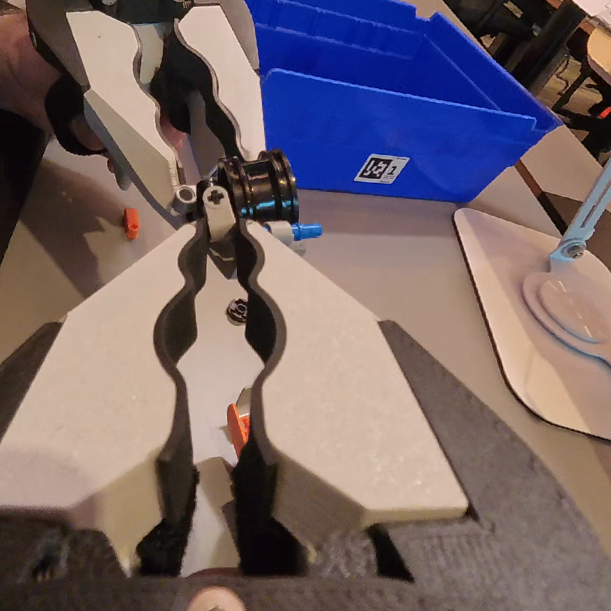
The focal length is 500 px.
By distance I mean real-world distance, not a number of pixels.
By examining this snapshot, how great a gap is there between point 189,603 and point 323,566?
17 mm

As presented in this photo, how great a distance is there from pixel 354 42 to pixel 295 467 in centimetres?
56.5

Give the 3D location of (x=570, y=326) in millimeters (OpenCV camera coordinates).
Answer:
(199, 13, 434)

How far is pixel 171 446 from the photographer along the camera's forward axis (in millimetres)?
71

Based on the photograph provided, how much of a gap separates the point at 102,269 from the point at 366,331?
0.771 feet

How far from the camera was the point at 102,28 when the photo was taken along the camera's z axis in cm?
18.5

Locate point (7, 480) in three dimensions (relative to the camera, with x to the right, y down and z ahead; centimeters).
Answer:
(-3.9, 2.3, 6.2)

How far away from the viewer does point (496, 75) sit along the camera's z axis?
1.647 feet

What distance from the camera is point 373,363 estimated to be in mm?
89

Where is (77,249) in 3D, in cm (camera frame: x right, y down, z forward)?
(-14.0, -3.5, 28.7)

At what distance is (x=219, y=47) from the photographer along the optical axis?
0.669 ft

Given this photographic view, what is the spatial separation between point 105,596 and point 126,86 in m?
0.178

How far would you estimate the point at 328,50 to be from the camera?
1.761 feet

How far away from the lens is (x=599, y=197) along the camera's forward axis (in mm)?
459

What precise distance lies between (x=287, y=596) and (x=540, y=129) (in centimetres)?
48.4

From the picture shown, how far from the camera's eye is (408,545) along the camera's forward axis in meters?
0.065

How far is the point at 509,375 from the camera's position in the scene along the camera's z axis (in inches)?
15.00
